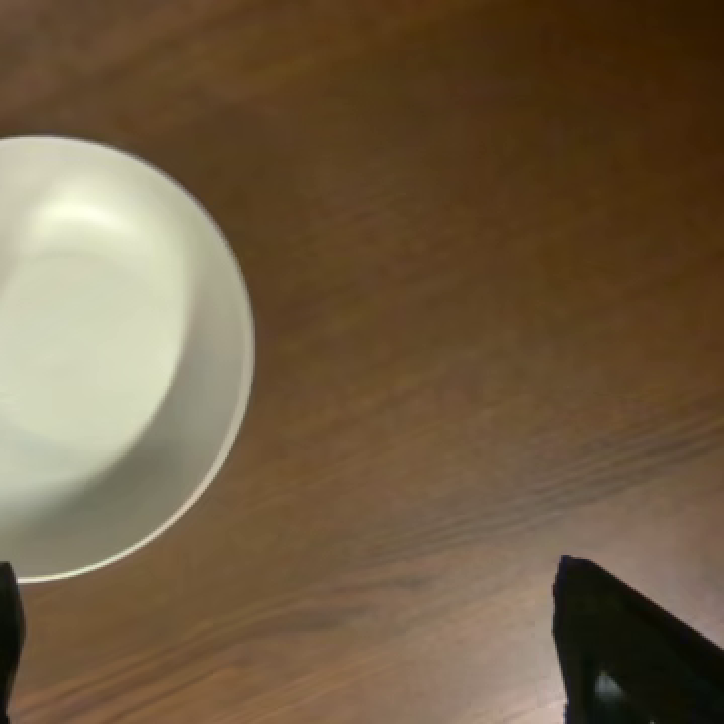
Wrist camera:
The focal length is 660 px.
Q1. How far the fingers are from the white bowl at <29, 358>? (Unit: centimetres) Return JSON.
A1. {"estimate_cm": 27.9}

